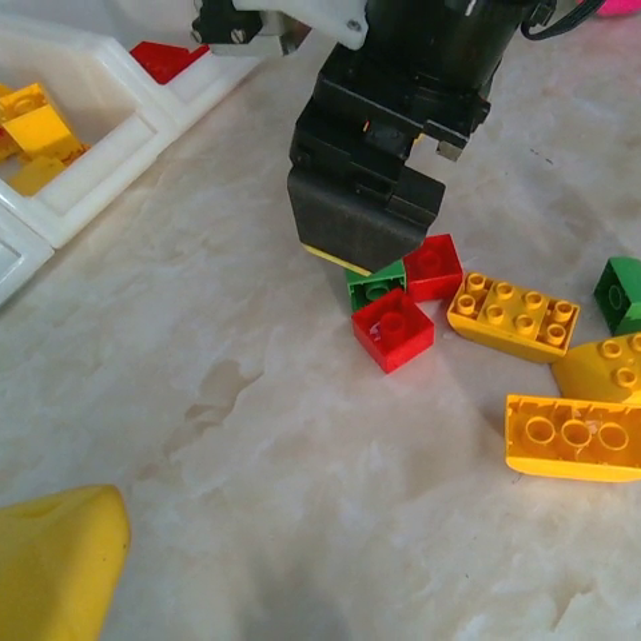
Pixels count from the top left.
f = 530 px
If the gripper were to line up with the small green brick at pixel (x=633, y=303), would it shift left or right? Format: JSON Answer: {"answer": "right"}
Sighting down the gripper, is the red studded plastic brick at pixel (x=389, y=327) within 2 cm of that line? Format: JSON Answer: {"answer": false}
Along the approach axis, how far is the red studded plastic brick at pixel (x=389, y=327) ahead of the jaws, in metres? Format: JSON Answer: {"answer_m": 0.176}
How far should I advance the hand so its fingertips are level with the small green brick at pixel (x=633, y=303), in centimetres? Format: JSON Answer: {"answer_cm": 17.1}
